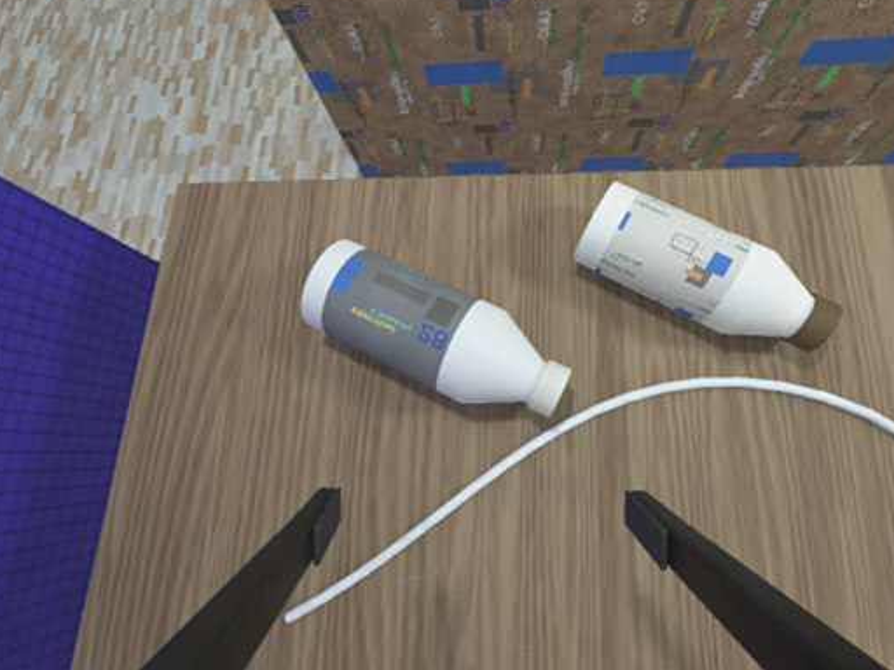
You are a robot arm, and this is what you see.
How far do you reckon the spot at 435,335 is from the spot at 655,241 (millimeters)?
131 millimetres
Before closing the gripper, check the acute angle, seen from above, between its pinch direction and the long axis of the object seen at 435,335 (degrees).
27 deg
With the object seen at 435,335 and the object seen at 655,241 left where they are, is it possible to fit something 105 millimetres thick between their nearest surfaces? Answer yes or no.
no
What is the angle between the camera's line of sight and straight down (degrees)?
15 deg
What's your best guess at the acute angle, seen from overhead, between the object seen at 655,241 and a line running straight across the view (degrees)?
32 deg
